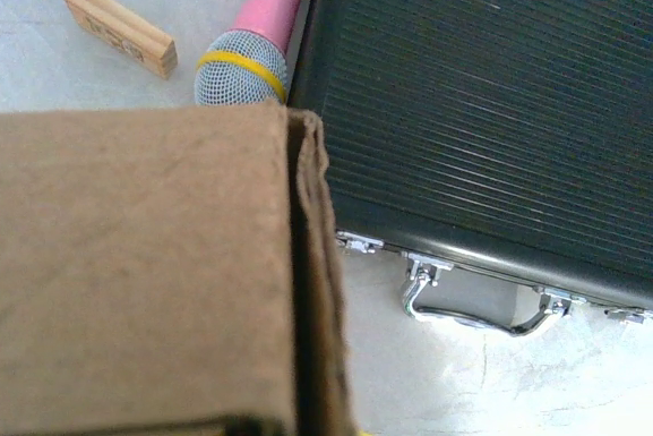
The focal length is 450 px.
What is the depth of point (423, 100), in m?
0.226
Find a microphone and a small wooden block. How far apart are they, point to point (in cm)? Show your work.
Microphone: at (241, 69), depth ≈ 22.7 cm
Small wooden block: at (105, 18), depth ≈ 23.6 cm
Offset in the image plane ≈ 8.1 cm
Depth offset = 23.6 - 22.7 = 0.9 cm
Total distance = sqrt(offset in the image plane^2 + depth offset^2) = sqrt(8.1^2 + 0.9^2) = 8.1 cm
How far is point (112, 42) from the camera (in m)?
0.255
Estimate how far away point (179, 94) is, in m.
0.270
